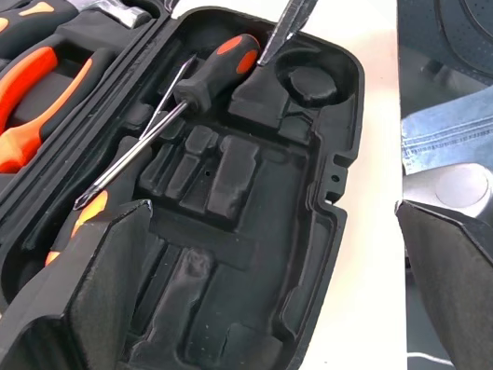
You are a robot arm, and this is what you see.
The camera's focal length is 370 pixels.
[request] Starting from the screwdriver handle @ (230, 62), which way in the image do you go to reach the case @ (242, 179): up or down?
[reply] down
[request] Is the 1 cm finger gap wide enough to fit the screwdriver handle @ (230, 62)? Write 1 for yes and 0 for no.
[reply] 0
